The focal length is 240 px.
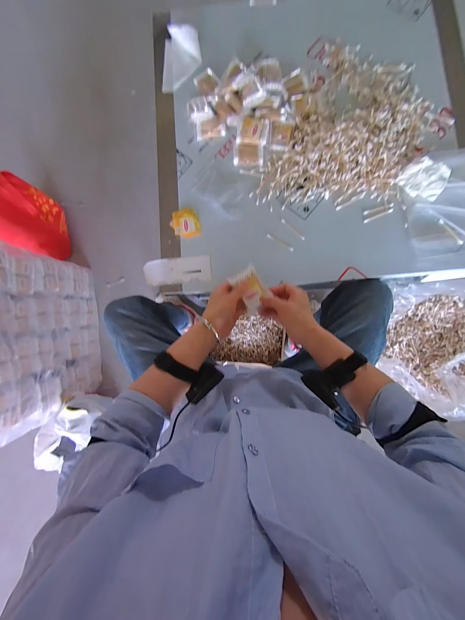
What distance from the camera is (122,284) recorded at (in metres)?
1.080

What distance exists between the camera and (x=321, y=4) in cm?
68.7

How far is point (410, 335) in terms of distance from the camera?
0.810m

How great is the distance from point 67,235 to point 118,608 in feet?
4.076

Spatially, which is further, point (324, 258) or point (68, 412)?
point (68, 412)

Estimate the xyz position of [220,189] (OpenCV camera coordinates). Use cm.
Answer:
(-3.0, -29.6, 60.2)

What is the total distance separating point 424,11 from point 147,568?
1147mm

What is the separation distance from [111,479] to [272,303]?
335 mm

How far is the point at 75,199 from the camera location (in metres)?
1.106

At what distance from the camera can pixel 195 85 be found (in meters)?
0.626

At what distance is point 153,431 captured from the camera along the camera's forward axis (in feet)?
1.155

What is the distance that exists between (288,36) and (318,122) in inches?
16.01

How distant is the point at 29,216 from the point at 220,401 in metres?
1.040

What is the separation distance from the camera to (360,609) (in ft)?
0.390

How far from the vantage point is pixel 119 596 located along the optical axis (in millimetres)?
160

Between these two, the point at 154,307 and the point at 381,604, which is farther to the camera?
the point at 154,307

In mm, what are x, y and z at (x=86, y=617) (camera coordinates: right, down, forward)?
(-91, 192, 153)

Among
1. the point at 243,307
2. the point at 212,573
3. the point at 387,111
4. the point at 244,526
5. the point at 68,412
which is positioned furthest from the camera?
the point at 68,412

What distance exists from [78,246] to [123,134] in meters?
0.550

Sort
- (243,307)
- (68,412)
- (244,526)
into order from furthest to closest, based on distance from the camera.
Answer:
(68,412) → (243,307) → (244,526)

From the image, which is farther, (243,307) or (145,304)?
(145,304)

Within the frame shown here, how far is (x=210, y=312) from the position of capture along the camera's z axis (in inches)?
16.99

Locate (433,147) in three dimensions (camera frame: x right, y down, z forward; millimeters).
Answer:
(473, -384, 576)
